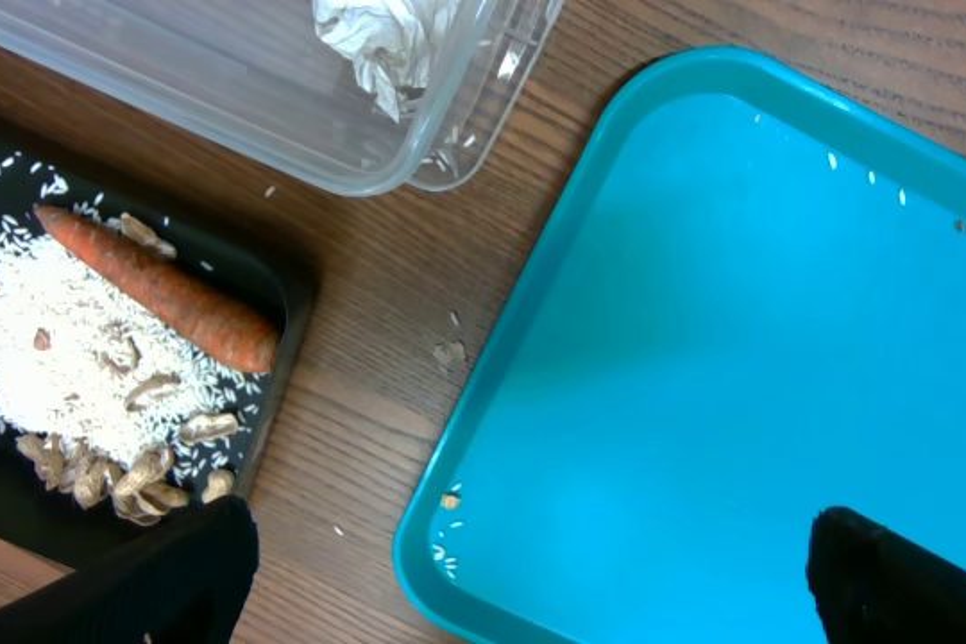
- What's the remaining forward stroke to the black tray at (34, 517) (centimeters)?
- Approx. 15.8 centimeters.
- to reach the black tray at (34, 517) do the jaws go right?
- no
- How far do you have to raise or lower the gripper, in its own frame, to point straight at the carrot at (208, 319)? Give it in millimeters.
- The up/down move of the end effector in its own frame that lines it up with the carrot at (208, 319) is 36 millimeters down.
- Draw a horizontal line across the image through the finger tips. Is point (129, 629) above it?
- No.
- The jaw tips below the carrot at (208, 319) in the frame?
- Yes.
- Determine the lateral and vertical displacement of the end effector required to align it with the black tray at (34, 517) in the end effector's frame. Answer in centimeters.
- It's 26.6 centimeters left and 15.5 centimeters down in the gripper's frame.
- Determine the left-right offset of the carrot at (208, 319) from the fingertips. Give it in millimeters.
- Roughly 142 millimeters left.
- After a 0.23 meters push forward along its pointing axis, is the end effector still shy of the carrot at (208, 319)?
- no
